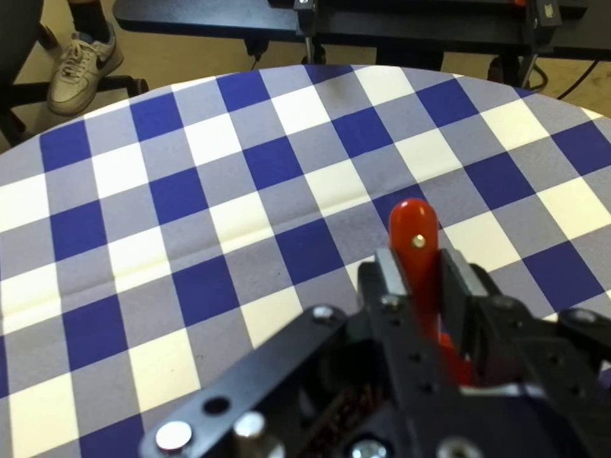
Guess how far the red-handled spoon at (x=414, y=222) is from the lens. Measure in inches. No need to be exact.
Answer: 6 inches.
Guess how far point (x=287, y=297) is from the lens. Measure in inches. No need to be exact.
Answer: 13 inches.
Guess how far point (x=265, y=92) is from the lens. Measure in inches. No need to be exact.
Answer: 17 inches.
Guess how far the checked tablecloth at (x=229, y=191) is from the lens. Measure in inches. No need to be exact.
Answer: 15 inches.
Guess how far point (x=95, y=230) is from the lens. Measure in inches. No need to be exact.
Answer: 15 inches.
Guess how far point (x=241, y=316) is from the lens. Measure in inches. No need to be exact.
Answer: 13 inches.
